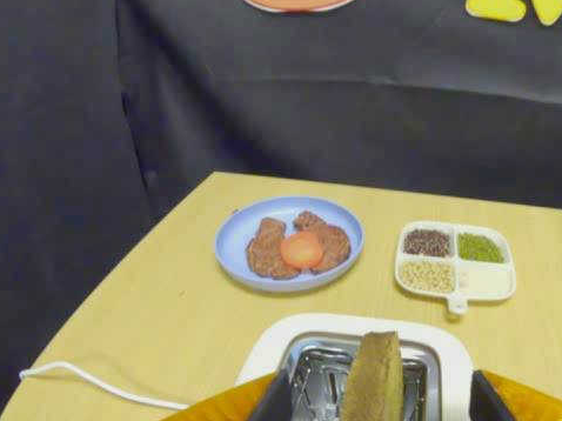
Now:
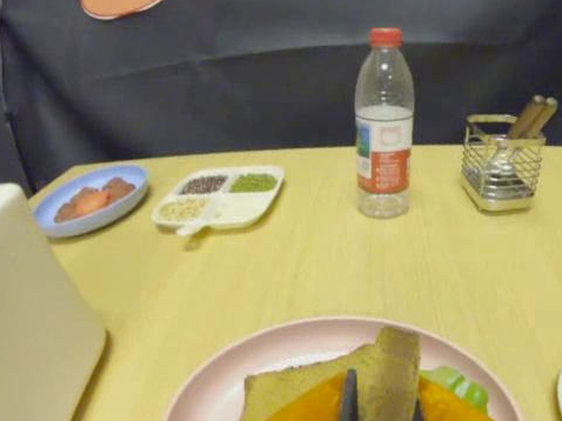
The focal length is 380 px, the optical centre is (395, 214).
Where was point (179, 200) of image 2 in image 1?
[414, 261]
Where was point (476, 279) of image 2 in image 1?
out of view
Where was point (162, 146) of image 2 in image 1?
[324, 169]
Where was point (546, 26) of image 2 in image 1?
out of view
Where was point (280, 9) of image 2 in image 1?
[471, 47]
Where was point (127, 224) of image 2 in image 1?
[354, 281]
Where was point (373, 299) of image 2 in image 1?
out of view
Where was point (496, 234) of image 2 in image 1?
out of view
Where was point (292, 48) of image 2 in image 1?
[484, 93]
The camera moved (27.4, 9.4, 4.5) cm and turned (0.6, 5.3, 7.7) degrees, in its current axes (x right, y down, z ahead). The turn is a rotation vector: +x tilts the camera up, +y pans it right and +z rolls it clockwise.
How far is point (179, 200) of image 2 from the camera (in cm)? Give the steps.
In image 1: (414, 261)
Lens distortion: too large to triangulate
Depth ≈ 44.0 cm
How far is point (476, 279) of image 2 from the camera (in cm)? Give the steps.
In image 1: out of view, so can't triangulate
Depth ≈ 34.0 cm
